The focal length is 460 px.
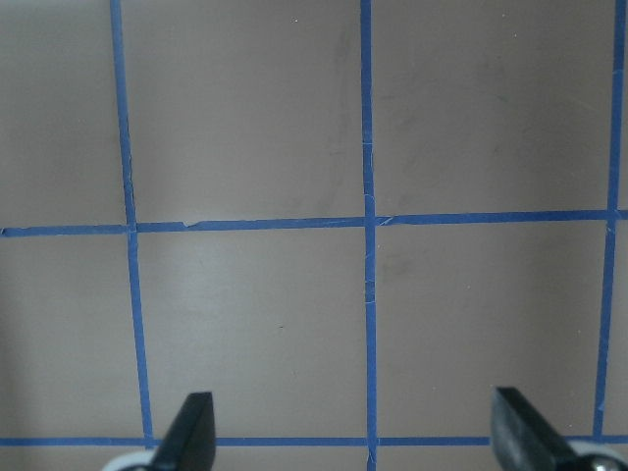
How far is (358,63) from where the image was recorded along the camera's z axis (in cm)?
43.6

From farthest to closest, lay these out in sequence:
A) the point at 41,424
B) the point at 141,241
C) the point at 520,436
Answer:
1. the point at 41,424
2. the point at 141,241
3. the point at 520,436

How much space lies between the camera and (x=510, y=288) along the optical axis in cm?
45.9

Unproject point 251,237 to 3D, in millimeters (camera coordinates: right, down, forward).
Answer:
(-66, 2, 465)

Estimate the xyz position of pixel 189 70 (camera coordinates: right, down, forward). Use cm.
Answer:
(-12.3, -16.1, 44.4)

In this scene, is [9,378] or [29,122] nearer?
[29,122]

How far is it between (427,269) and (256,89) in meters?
0.245

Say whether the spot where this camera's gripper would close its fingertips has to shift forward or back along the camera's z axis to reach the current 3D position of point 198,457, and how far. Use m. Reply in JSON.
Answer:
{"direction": "back", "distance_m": 0.033}

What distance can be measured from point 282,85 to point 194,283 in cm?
21.8

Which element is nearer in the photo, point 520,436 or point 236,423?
point 520,436

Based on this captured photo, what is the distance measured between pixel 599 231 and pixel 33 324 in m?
0.592

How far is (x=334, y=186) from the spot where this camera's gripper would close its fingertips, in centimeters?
31.2

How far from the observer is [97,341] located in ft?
1.606

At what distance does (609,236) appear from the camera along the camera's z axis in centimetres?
44.7

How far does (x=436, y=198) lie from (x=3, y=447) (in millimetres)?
553

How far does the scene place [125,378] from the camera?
494 millimetres

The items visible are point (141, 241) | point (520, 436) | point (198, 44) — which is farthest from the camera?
point (141, 241)

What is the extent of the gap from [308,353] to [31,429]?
32.6 centimetres

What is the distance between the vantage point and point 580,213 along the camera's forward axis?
445 millimetres

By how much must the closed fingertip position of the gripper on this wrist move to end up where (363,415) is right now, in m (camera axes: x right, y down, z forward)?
(0.039, 0.134, 0.326)

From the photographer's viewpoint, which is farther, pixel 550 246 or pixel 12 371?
pixel 12 371

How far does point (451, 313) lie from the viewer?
0.465 meters

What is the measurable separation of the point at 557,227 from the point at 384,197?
0.173 metres

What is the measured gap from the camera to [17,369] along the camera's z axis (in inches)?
19.63

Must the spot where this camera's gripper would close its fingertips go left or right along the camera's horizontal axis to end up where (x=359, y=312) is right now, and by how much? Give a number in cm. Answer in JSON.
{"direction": "right", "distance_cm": 3.3}

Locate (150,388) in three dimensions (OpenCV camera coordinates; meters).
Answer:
(-0.179, 0.165, 0.494)

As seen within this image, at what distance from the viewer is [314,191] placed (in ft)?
1.493
